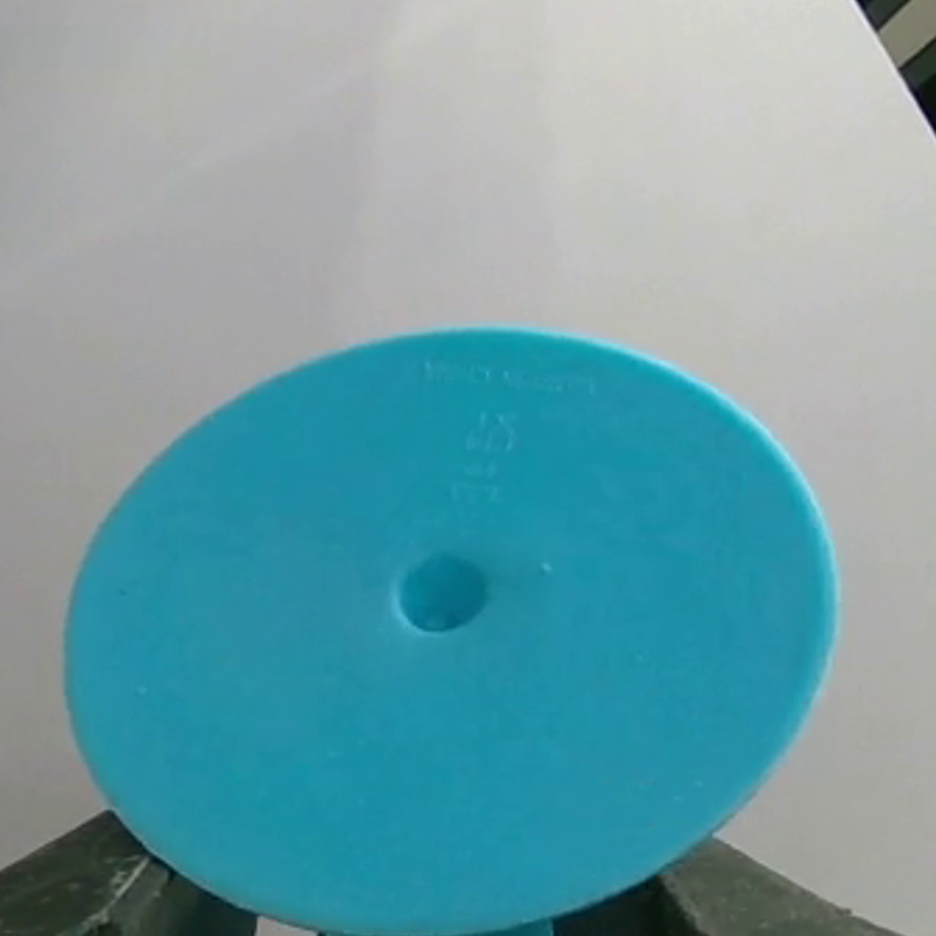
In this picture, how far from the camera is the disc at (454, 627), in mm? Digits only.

104

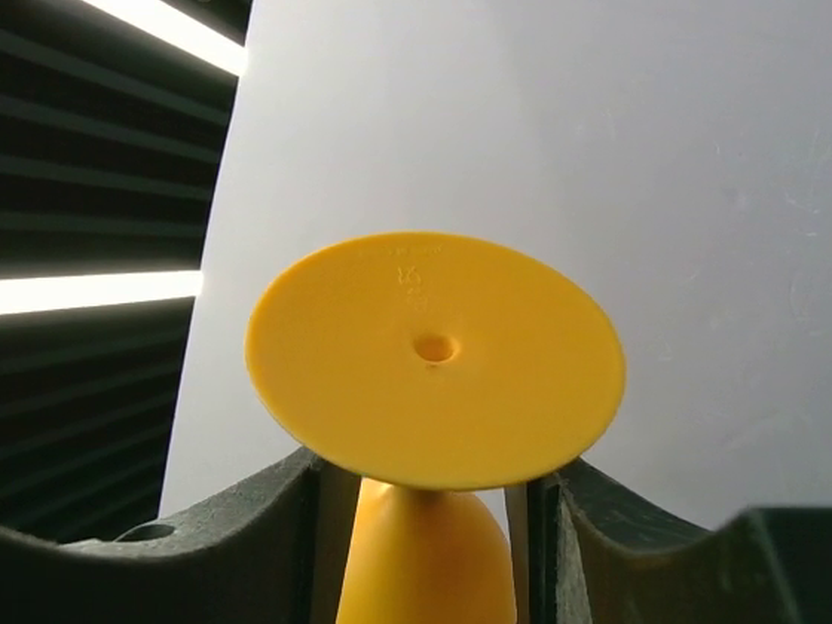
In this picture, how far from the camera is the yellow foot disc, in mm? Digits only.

116

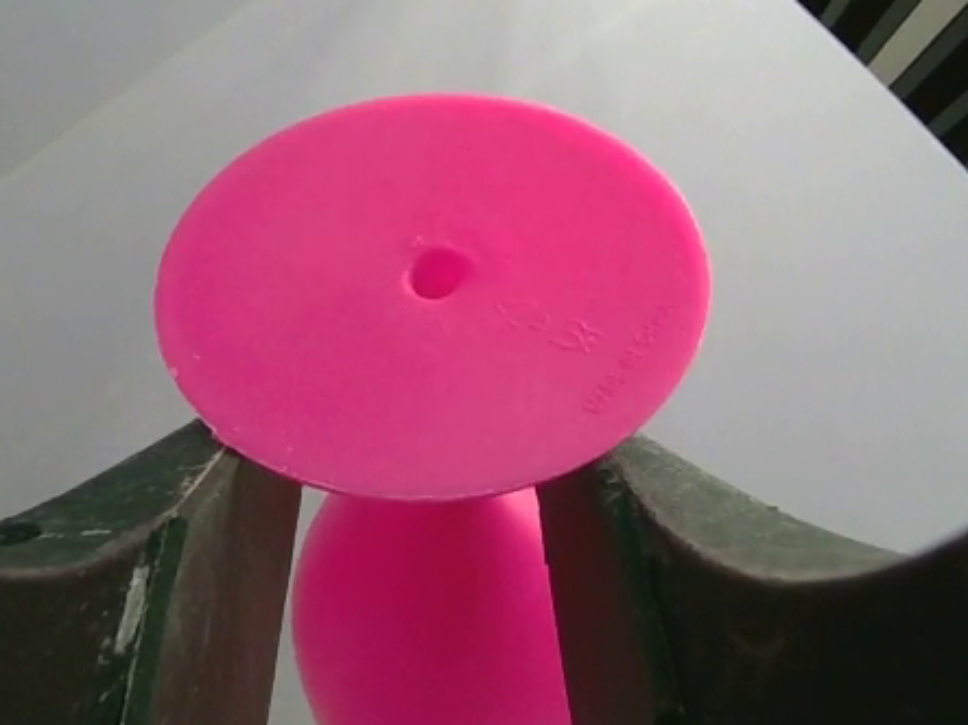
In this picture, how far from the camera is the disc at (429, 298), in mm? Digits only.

112

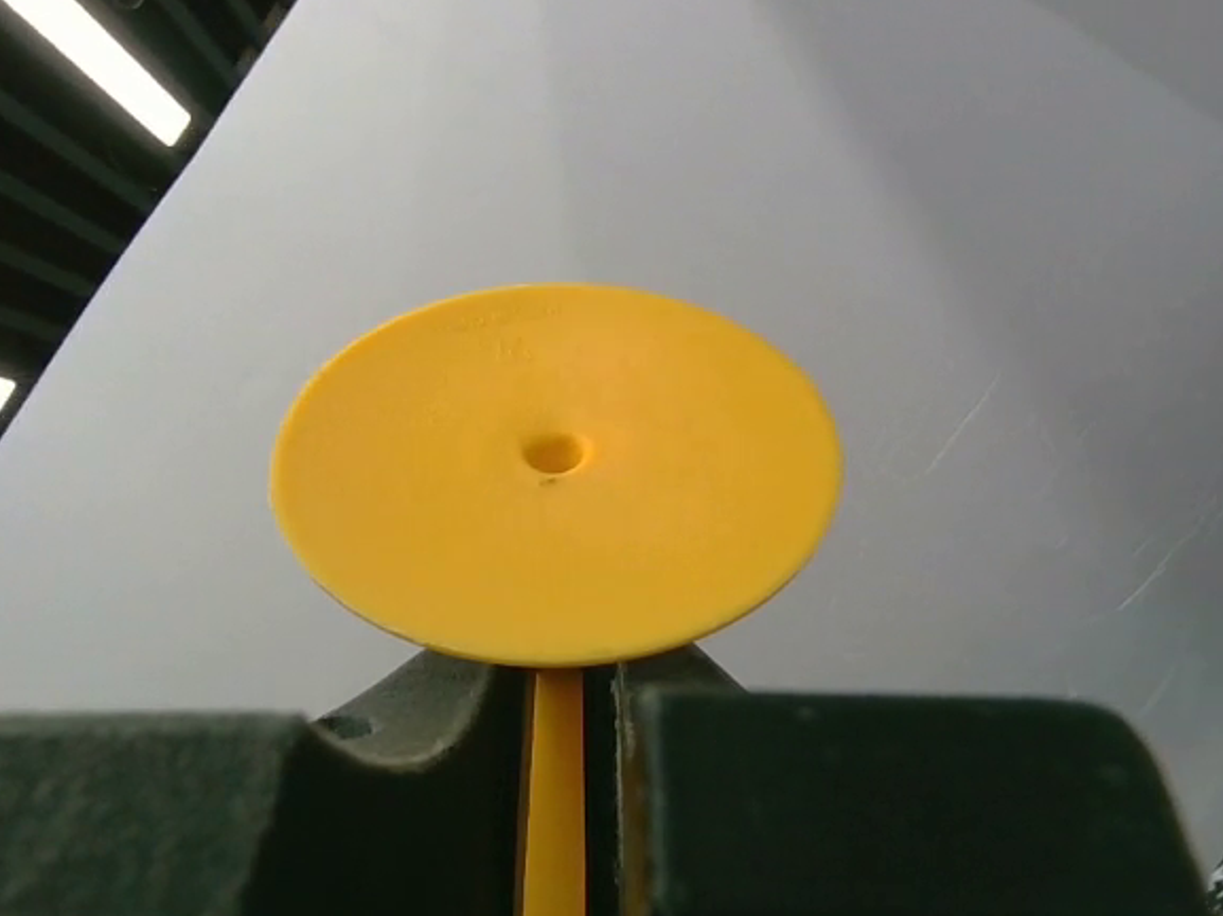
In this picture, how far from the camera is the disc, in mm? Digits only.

108

